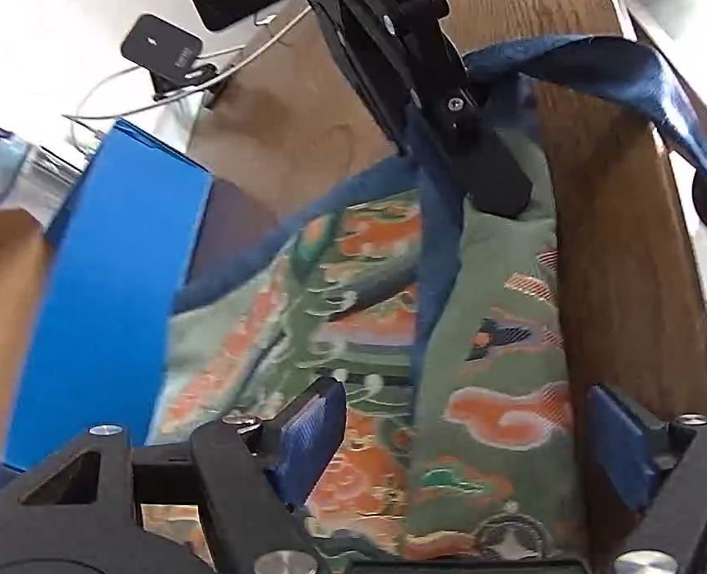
Prompt: Distance from camera to the spot at (x=607, y=226): does it exceed 310 millimeters? True or false?
Response: false

Prompt: Taking 1000 millimeters as the threshold, is the spot at (x=189, y=246) beyond it from the camera? True or false?
Response: false

Prompt: Compared with the spot at (x=551, y=361), is the spot at (x=173, y=383) farther from the camera? True or false?
Response: true

Prompt: From the camera's point of view, which is nearer: the spot at (x=248, y=2) or the spot at (x=157, y=203)? Tell me briefly.
Response: The spot at (x=248, y=2) is in front.

Prompt: How far is the spot at (x=614, y=415) from me, looking through this camera (mm)? Tell me briefly.
Response: About 120 millimeters.

Prompt: what is distance between the spot at (x=157, y=203) and the spot at (x=189, y=246)
(in mm) Tell me briefly.
Response: roughly 45 millimeters

Prompt: What distance is there between the spot at (x=614, y=415) and the spot at (x=248, y=2) (mm)? Tell me briefly.
Response: ~208 millimeters

